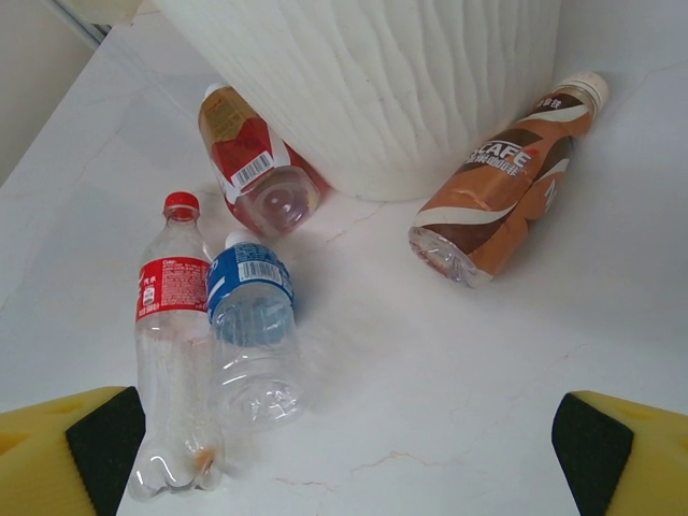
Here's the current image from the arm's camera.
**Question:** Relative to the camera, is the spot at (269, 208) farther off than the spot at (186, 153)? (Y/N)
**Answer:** N.

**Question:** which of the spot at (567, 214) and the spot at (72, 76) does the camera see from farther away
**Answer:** The spot at (72, 76).

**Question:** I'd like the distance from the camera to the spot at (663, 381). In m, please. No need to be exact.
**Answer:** About 0.22 meters.

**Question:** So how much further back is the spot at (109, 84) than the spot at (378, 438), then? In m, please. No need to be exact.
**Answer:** About 0.36 meters.

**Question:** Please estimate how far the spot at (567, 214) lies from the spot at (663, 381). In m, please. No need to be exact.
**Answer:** About 0.11 meters.

